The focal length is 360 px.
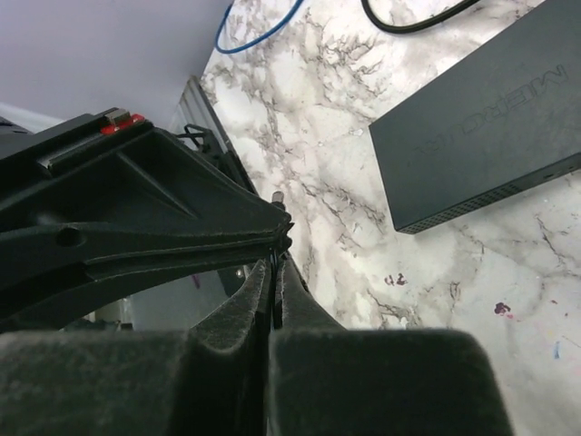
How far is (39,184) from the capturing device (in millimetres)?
129

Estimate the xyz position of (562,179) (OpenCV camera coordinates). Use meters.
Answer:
(0.166, -0.025, 0.216)

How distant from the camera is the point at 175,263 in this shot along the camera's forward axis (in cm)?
14.6

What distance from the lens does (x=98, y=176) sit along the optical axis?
14.3 centimetres

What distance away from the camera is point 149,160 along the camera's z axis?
6.25 inches

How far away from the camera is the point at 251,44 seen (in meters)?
0.542

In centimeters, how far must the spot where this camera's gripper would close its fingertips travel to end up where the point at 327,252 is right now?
22.1

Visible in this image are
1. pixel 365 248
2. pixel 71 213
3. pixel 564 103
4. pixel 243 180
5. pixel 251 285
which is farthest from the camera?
pixel 243 180

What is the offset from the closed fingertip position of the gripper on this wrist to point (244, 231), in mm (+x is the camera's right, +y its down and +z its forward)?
(-13, -15, -11)

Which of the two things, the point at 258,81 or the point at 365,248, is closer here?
the point at 365,248

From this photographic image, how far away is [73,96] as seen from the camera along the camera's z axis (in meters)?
0.682

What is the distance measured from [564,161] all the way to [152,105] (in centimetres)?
75.2

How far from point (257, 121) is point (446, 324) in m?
0.371

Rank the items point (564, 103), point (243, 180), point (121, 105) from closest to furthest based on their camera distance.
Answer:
point (564, 103) < point (243, 180) < point (121, 105)

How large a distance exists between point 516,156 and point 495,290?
89 mm

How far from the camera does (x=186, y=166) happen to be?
0.158m

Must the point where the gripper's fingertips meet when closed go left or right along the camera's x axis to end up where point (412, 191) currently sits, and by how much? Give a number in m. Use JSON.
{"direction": "right", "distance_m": 0.096}

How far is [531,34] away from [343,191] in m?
0.192

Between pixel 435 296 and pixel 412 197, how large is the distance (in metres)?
0.077

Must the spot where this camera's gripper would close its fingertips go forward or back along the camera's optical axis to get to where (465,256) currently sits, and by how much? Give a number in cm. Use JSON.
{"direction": "forward", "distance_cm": 10.7}

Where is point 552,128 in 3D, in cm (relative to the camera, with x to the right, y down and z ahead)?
(14.9, -5.3, 20.2)

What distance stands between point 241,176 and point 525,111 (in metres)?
0.377

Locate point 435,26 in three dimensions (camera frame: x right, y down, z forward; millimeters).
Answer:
(121, -166, 301)

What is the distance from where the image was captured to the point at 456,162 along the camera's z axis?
0.245 m

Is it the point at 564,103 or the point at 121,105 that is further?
the point at 121,105

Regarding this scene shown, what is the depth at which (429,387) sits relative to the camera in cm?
3.0

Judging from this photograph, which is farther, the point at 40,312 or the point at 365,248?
the point at 365,248
